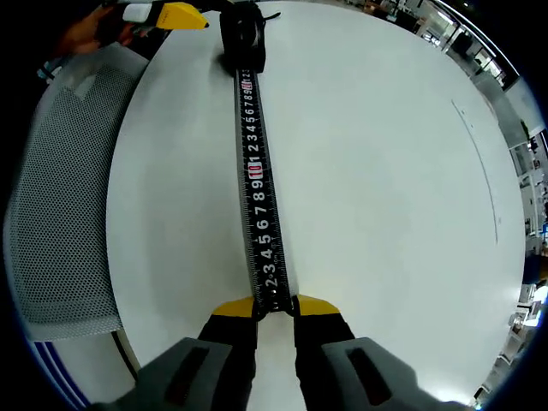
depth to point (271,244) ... 4.6 in
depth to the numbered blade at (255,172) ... 5.0 in
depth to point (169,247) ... 5.2 in
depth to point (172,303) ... 4.9 in
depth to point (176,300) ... 4.9 in
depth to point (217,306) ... 4.9 in
